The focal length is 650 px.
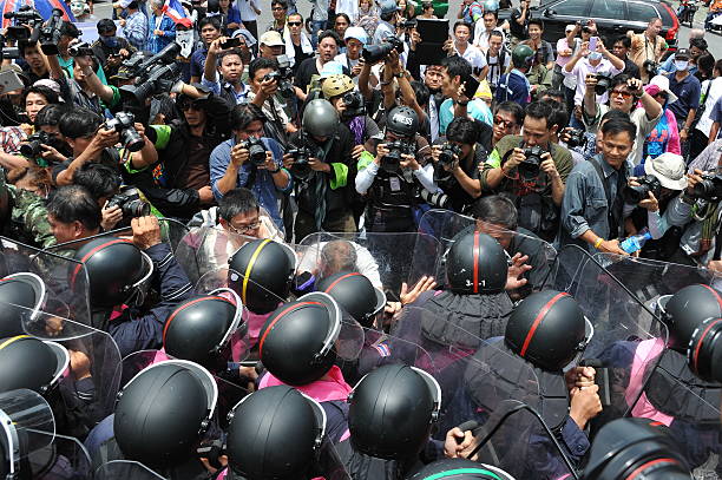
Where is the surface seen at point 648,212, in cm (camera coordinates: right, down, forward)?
(203, -19, 460)

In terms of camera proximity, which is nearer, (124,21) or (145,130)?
(145,130)

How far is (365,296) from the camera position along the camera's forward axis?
3.41 m

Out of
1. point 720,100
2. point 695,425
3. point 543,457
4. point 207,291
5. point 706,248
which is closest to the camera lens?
point 543,457

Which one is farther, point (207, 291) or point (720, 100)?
point (720, 100)

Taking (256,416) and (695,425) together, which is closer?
(256,416)

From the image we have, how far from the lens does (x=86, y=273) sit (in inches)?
120

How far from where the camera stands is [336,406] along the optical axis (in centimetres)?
274

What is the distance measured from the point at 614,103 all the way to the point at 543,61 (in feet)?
11.6

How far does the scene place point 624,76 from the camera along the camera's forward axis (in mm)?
6281

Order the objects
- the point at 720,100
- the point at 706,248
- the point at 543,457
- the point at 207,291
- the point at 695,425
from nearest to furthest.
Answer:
the point at 543,457 → the point at 695,425 → the point at 207,291 → the point at 706,248 → the point at 720,100

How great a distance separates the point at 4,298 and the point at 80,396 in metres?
0.56

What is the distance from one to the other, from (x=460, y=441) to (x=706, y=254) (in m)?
2.90

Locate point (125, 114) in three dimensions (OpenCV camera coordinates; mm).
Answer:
(-1590, -845, 4398)

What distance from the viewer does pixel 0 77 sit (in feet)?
19.4

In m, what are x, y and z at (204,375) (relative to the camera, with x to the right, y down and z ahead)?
(-0.63, 0.55, 2.62)

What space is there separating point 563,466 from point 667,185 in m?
3.01

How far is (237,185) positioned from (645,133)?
152 inches

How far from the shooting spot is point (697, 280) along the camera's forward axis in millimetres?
3666

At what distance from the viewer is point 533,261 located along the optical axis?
401cm

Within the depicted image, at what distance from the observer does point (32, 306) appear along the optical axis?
2.91 m

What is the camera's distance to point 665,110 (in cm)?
652

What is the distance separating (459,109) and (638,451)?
4646 millimetres
